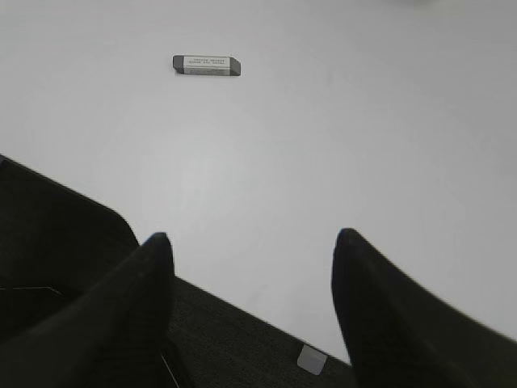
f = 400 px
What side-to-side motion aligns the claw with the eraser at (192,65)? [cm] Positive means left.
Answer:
5.5
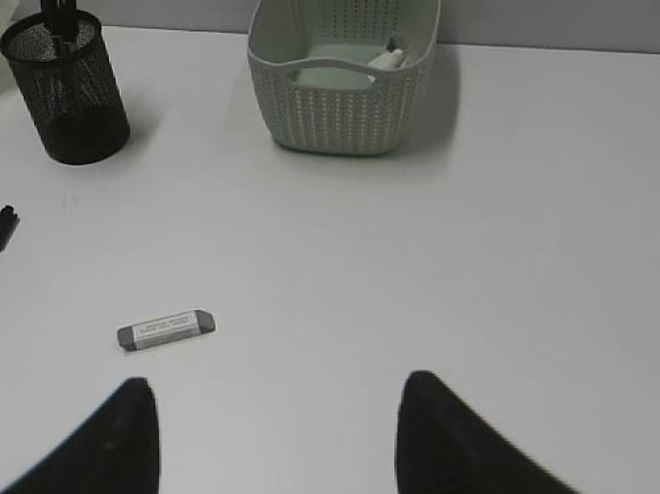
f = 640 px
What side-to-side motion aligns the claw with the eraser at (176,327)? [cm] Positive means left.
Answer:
6.5
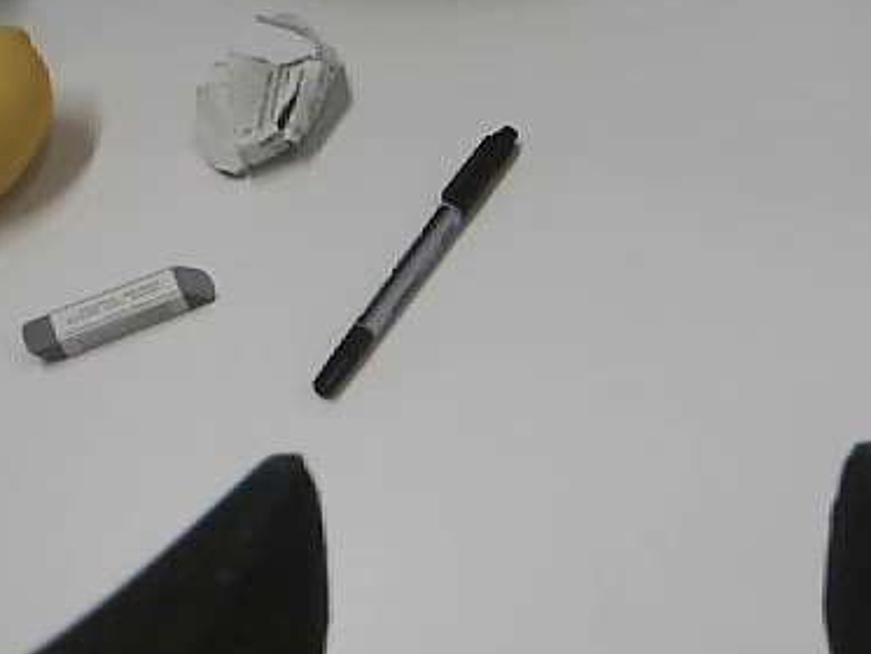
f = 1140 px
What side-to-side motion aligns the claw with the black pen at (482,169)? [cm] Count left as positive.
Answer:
3.3
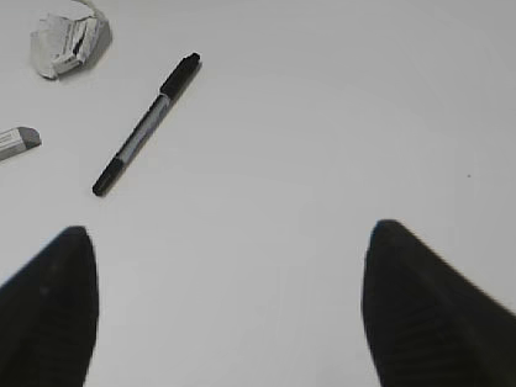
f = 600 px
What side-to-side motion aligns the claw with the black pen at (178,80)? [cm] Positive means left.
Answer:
3.5
